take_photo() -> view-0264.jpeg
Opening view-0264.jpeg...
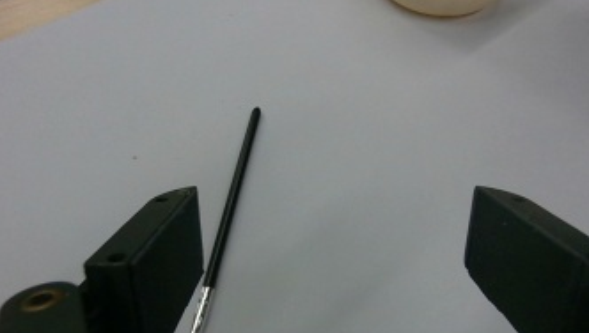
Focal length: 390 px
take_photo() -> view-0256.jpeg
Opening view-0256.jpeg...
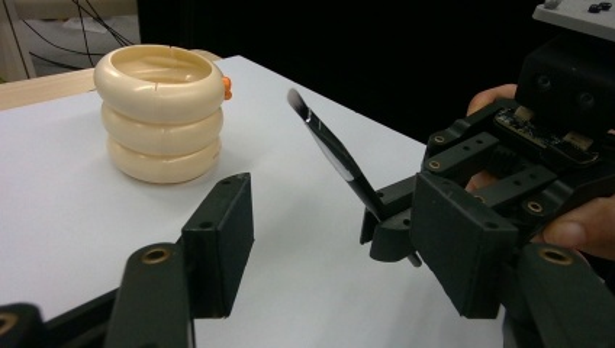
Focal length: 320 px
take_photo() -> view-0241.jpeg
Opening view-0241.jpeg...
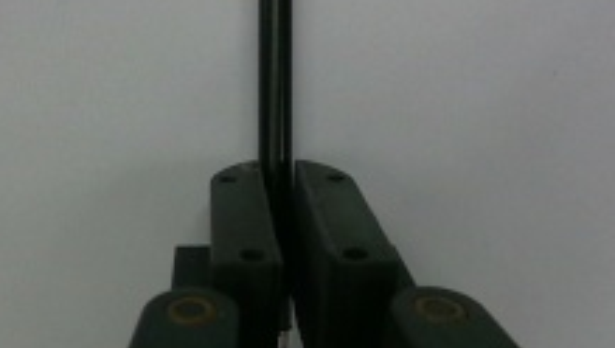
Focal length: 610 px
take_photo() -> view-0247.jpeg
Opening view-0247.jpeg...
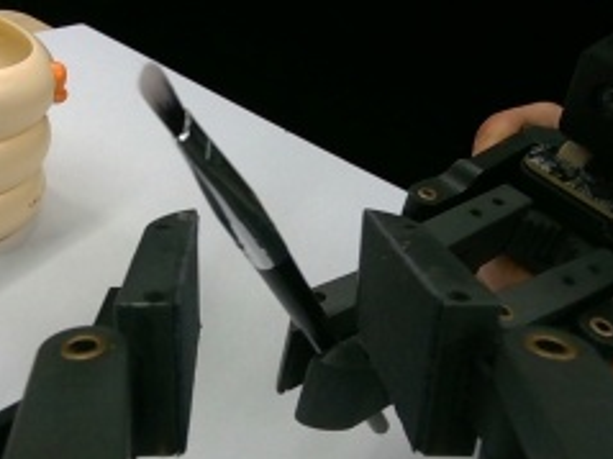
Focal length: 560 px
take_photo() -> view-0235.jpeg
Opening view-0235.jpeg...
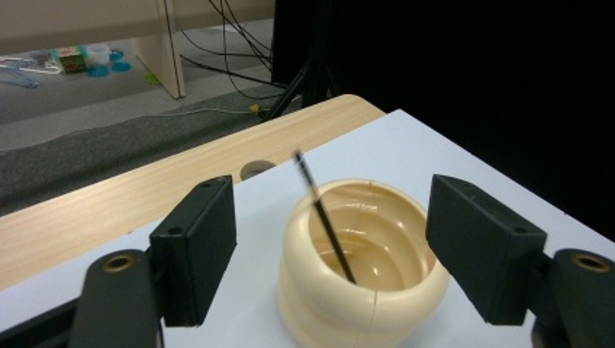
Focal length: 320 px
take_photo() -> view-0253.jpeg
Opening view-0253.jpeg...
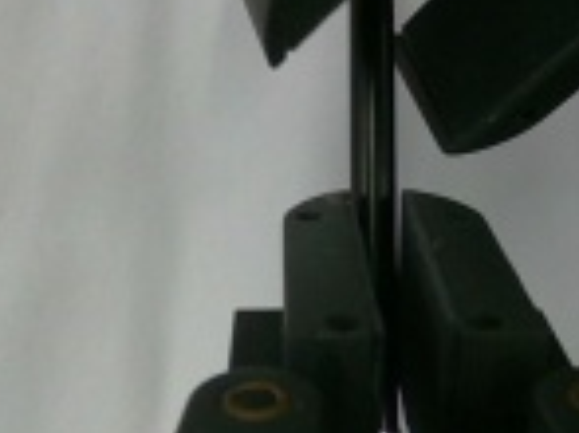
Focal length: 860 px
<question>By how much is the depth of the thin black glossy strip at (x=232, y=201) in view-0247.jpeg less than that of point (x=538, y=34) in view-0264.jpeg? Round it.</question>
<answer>19 cm</answer>
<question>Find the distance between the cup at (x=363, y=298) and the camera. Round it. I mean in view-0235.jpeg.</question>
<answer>roughly 16 cm</answer>
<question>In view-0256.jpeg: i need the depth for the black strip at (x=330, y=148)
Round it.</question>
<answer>roughly 10 cm</answer>
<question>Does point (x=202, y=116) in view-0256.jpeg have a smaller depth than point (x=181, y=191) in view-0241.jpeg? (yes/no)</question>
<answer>no</answer>
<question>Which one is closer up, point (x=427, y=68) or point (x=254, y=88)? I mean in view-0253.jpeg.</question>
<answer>point (x=427, y=68)</answer>
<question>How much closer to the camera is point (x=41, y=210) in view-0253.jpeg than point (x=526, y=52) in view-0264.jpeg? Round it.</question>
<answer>9 cm</answer>
